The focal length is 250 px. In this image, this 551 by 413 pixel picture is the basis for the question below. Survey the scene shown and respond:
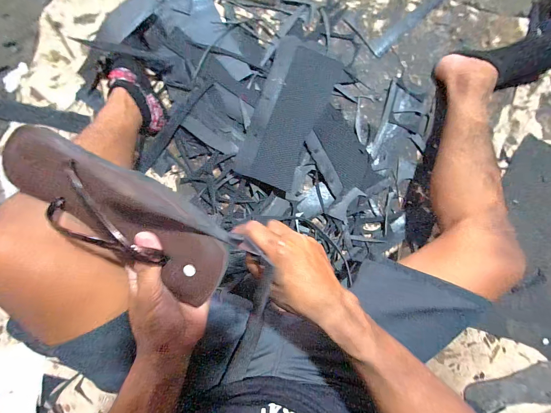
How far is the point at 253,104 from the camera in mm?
518

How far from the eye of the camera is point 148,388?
0.245 meters

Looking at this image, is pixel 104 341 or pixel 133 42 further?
pixel 133 42

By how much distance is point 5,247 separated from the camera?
0.223m

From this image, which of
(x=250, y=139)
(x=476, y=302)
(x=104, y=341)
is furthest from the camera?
(x=250, y=139)

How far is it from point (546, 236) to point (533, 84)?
1.079ft

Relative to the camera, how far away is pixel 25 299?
0.730 feet

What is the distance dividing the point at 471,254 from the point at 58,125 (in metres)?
0.829

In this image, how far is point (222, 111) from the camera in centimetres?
52.7

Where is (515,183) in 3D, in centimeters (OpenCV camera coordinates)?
(52.6, -5.1, 55.1)

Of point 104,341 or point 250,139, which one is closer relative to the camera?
point 104,341

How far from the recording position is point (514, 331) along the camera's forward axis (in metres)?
0.544

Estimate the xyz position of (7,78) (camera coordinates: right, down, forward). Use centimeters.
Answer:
(-58.5, -28.0, 55.0)

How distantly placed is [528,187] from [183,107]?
764 mm

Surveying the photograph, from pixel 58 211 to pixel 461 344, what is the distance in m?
0.751

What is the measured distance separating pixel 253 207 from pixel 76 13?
1.895 feet

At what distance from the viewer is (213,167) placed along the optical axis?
21.19 inches

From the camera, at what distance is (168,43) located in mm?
530

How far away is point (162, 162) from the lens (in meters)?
0.553

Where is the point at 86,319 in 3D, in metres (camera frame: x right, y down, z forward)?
(-0.192, 0.115, 0.256)

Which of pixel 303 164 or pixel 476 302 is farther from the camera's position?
pixel 303 164

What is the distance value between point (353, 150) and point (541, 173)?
410 mm

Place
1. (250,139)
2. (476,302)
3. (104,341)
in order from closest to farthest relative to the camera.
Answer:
(104,341) → (476,302) → (250,139)
